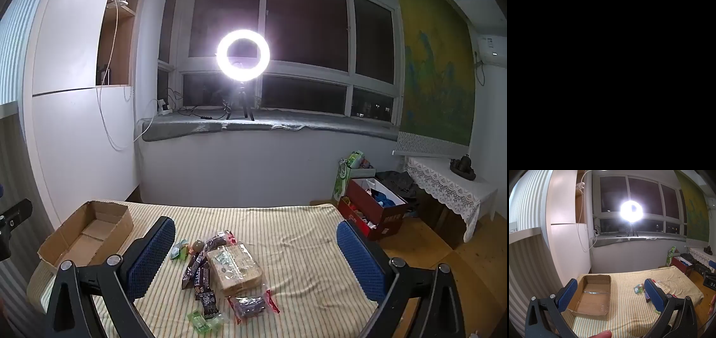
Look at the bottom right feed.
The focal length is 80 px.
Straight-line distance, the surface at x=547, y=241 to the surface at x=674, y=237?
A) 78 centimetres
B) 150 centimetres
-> B
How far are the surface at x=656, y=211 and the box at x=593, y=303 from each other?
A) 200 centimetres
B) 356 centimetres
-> A
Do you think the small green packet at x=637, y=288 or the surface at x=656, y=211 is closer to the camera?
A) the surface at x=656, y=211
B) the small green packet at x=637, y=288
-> B
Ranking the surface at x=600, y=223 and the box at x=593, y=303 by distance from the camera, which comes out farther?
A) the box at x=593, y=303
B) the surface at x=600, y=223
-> B
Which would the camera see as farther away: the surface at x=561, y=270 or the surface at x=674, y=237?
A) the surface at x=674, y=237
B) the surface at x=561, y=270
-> A
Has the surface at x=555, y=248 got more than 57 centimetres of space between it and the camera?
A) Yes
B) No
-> B
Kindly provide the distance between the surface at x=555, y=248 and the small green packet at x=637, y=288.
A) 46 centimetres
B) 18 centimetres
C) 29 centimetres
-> A
